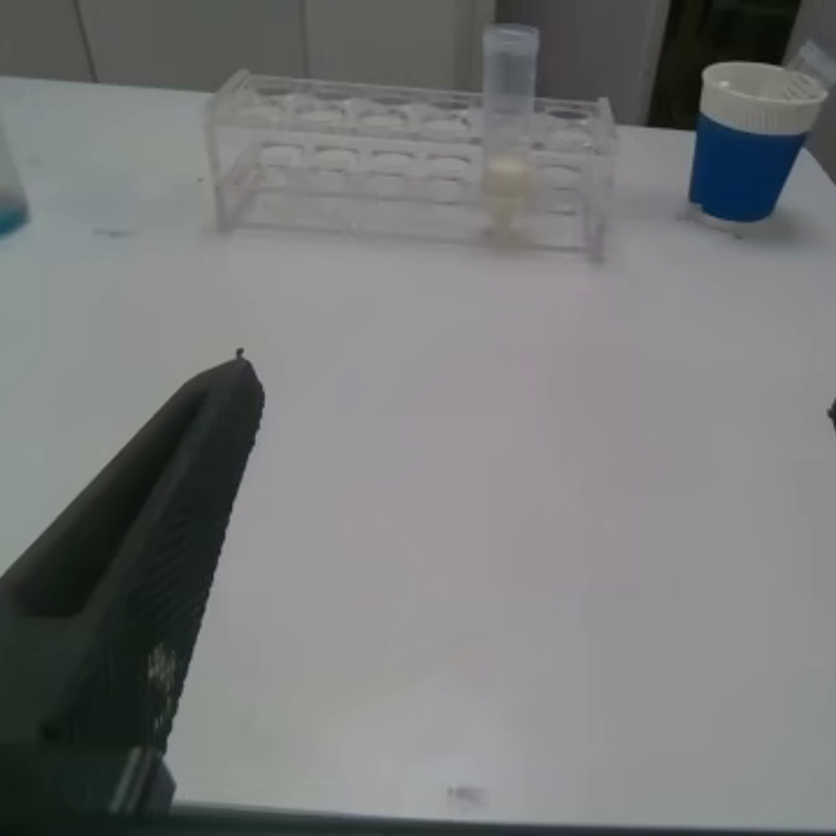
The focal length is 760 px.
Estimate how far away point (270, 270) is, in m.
0.435
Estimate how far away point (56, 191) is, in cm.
49.4
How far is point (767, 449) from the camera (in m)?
0.346
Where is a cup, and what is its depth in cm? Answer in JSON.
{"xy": [760, 96], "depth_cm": 48.7}
